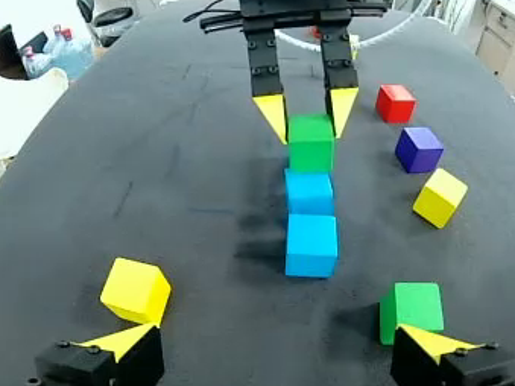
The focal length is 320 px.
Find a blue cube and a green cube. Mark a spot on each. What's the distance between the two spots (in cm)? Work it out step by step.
Blue cube: at (313, 242), depth: about 19.4 cm
Green cube: at (310, 132), depth: about 21.4 cm
Gap in the image plane: about 7.3 cm
Depth gap = 21.4 - 19.4 = 2.0 cm
Straight-line distance = sqrt(gap in the image plane^2 + depth gap^2) = sqrt(7.3^2 + 2.0^2) = 7.6 cm
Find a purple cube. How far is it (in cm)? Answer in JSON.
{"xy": [418, 148], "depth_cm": 25.2}
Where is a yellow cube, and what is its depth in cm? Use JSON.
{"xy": [445, 190], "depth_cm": 22.3}
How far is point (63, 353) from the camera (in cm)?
6.5
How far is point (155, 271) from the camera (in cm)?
17.8
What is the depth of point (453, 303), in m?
0.198
